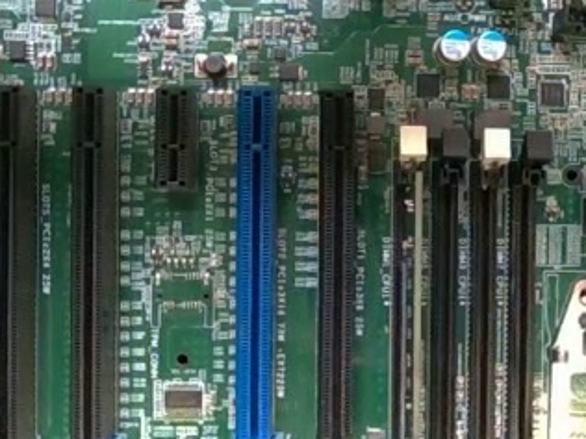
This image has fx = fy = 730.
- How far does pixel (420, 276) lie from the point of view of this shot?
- In camera coordinates, pixel (420, 276) has a depth of 19.0cm.
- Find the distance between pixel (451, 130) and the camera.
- The camera sees pixel (451, 130) at a depth of 17.2cm.
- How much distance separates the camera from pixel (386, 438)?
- The estimated depth of pixel (386, 438) from the camera is 19.3cm.
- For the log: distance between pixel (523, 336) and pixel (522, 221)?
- The direct distance between pixel (523, 336) and pixel (522, 221) works out to 3.0cm.
